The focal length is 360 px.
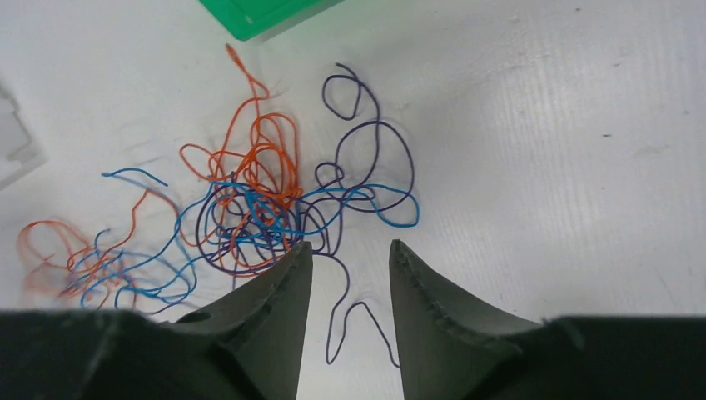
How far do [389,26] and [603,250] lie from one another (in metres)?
0.192

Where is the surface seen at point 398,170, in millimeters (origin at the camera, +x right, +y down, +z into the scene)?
(30, -22, 244)

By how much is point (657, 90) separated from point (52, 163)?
471 millimetres

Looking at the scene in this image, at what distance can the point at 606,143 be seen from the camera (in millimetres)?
205

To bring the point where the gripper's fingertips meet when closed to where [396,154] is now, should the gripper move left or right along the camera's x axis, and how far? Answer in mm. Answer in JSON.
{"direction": "right", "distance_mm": 30}

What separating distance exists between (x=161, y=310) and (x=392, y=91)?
303 mm

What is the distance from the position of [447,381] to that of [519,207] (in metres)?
0.194

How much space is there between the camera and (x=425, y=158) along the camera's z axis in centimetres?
23.7

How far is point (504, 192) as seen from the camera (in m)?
0.229

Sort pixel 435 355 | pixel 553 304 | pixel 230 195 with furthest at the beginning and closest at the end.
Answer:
pixel 230 195, pixel 553 304, pixel 435 355

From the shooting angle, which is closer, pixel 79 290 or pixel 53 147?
pixel 53 147

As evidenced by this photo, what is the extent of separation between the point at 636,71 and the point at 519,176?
0.079m

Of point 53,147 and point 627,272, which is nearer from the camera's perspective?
point 627,272

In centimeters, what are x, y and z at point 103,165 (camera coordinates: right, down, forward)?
(-22.3, -3.4, 31.8)

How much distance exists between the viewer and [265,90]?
255mm

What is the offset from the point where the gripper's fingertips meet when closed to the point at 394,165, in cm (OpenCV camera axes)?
(2.9, -4.3, 9.5)

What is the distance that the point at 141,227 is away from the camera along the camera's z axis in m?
0.327

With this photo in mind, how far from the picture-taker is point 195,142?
0.933 ft

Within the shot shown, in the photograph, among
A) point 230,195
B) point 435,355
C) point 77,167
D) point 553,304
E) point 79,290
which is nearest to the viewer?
point 435,355

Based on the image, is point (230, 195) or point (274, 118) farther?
point (230, 195)

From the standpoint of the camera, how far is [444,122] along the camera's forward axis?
227 mm

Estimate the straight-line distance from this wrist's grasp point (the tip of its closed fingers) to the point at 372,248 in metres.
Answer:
0.120

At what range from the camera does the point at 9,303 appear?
0.423 metres

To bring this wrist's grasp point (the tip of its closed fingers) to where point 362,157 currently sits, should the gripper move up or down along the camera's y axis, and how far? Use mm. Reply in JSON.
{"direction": "up", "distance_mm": 49}

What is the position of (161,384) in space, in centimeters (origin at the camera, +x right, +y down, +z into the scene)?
(-2.1, 2.0, 3.9)

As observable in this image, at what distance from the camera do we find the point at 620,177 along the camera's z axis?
0.208 m

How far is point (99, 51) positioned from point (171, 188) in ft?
0.397
